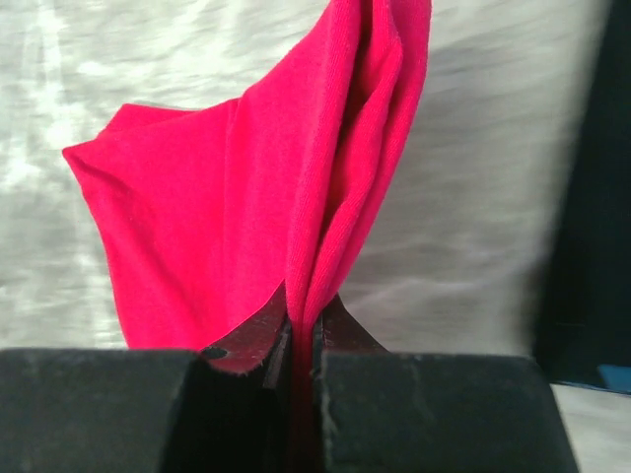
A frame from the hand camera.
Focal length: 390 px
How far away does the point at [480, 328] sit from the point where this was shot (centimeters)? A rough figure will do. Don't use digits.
twenty centimetres
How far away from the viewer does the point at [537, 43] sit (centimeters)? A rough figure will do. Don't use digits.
eighteen centimetres
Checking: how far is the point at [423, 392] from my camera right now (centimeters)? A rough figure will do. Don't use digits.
three centimetres
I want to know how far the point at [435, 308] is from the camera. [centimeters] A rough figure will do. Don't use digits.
twenty-one centimetres
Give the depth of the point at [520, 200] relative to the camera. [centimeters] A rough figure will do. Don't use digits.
nineteen centimetres
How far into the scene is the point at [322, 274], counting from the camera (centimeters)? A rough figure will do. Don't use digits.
ten centimetres
